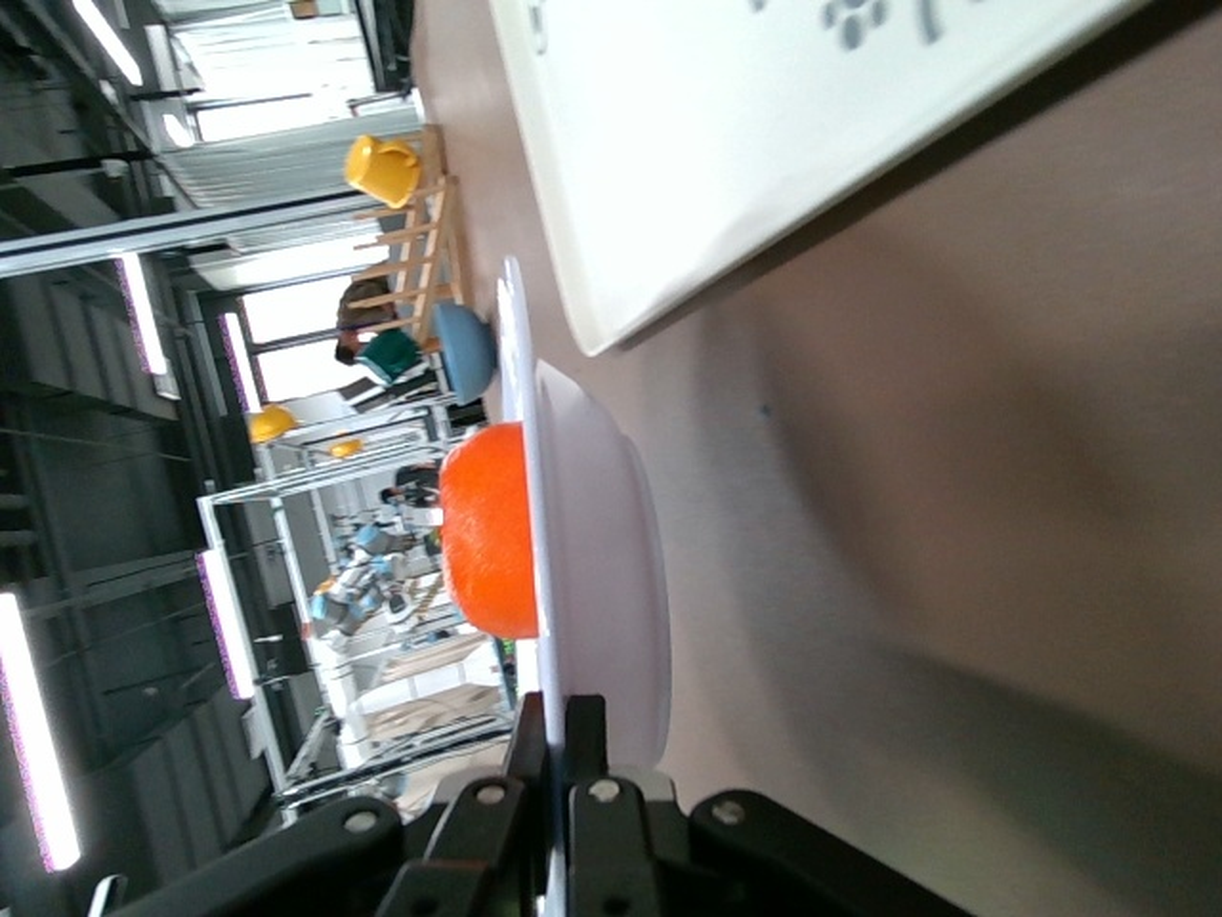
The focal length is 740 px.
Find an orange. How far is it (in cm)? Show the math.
Location: (485, 511)
Endpoints: (478, 433), (494, 635)
Size in pixels = √((494 − 478)² + (635 − 433)²) = 203 px
True size ≈ 5.8 cm
Depth = focal length × true size ÷ size in pixels = 740 × 5.8 ÷ 203 = 21.1 cm
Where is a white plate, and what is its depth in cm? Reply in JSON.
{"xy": [600, 577], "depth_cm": 17.6}
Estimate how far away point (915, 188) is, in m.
0.147
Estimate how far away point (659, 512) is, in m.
0.370
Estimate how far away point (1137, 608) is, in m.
0.122
